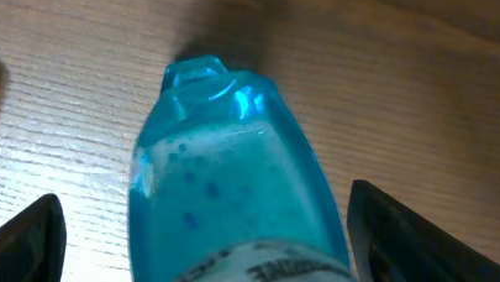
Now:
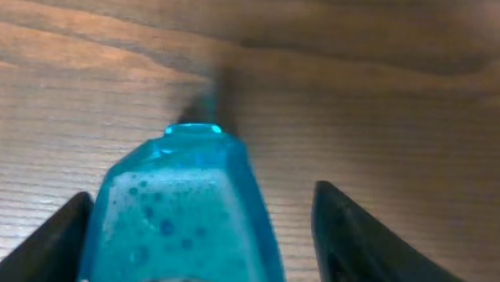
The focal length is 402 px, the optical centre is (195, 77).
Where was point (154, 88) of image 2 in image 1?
[202, 4]
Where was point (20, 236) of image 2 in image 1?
[45, 133]
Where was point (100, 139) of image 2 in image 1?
[138, 48]
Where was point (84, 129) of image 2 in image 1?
[122, 35]
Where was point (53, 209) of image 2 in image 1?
[81, 112]
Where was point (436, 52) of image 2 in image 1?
[491, 16]
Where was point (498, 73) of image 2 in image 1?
out of view
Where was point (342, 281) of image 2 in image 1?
on the gripper
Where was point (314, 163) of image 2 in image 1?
[346, 106]
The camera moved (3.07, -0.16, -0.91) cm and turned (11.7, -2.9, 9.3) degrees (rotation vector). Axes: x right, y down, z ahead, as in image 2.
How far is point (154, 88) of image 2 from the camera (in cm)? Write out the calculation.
Same point in image 1: (202, 4)
Lens distortion: small
With the camera's turn undone = (202, 4) rotated by (-11.7, 2.9, -9.3) degrees = (217, 85)
Shift in x = 217 - 154 = 63 px
Pixels from centre = 217 - 195 = 22 px
Depth = (focal length * move right - pixels from centre * move ahead) / shift = (402 * 3.07 - 22 * (-0.91)) / 63 = (1234.14 - (-20.02)) / 63 = 1254.16 / 63 = 19.9 cm
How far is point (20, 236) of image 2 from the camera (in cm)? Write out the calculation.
Same point in image 1: (45, 133)
Lens distortion: small
With the camera's turn undone = (45, 133) rotated by (-11.7, 2.9, -9.3) degrees = (78, 242)
Shift in x = 78 - 20 = 58 px
Pixels from centre = 78 - 195 = -117 px
Depth = (focal length * move right - pixels from centre * move ahead) / shift = (402 * 3.07 - (-117) * (-0.91)) / 58 = (1234.14 - 106.47) / 58 = 1127.67 / 58 = 19.4 cm
